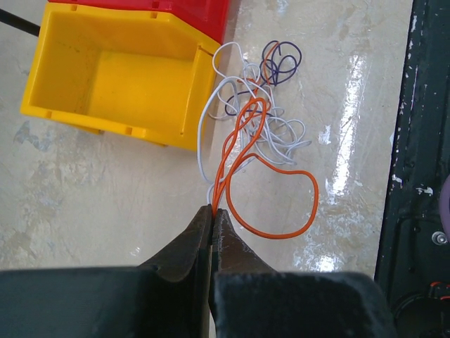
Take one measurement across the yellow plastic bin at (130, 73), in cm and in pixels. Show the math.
Actual size ~ 18.2 cm
Edge pixels: (35, 55), (212, 87)
Apparent size = sqrt((212 - 35)**2 + (87 - 55)**2) = 180 px
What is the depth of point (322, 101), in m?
0.303
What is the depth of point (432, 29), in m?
0.286
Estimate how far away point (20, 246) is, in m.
0.352
